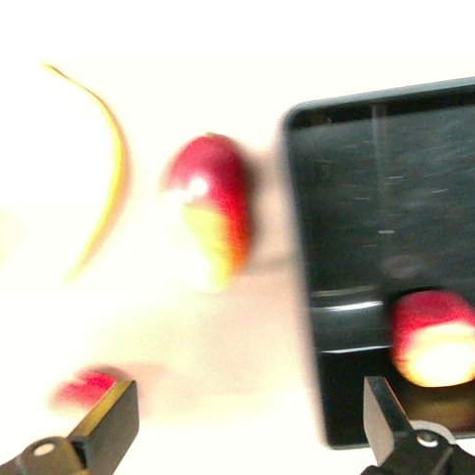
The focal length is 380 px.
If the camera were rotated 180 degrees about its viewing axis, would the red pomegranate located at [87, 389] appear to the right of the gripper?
Yes.
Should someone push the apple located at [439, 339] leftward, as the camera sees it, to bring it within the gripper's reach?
Yes.
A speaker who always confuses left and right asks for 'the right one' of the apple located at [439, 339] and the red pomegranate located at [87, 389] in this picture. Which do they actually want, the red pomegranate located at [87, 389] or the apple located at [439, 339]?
The red pomegranate.
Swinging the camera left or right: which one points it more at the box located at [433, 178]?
Right.
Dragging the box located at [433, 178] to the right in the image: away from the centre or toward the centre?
Away from the centre.
